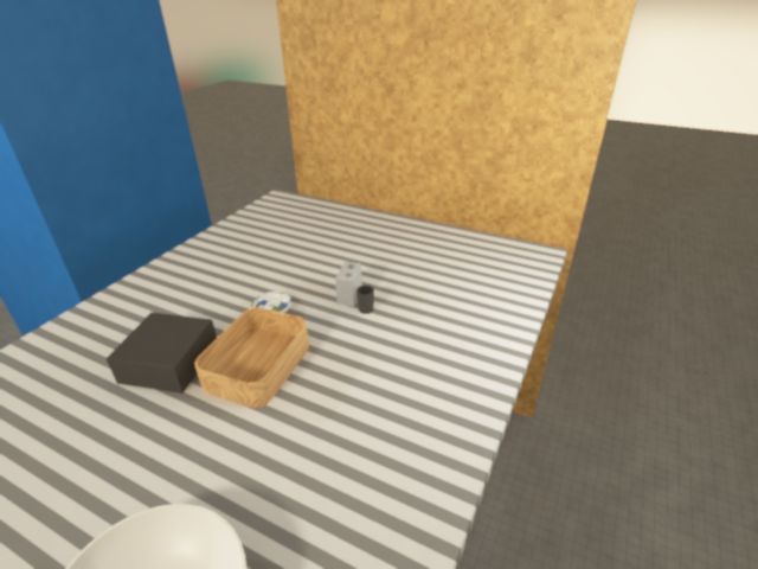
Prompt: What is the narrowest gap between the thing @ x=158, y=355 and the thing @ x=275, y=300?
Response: ~0.089 m.

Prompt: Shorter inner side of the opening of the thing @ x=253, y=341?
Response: ~0.119 m.

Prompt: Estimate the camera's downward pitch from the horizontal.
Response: ~34°.

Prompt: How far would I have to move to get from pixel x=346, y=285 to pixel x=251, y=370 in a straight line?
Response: ~0.240 m.

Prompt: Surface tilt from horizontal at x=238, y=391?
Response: ~90°.

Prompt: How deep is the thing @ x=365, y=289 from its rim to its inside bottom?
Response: ~0.045 m.

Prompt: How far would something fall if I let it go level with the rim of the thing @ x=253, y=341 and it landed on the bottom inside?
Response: ~0.050 m.

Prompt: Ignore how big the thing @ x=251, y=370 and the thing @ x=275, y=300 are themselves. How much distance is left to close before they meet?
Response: ~0.025 m.

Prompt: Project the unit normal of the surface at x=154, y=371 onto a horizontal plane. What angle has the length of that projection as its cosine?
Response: ~1°.

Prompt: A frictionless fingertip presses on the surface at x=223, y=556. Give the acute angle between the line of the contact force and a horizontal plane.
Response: ~44°.

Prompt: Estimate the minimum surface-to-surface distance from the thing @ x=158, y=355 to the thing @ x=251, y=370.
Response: ~0.021 m.

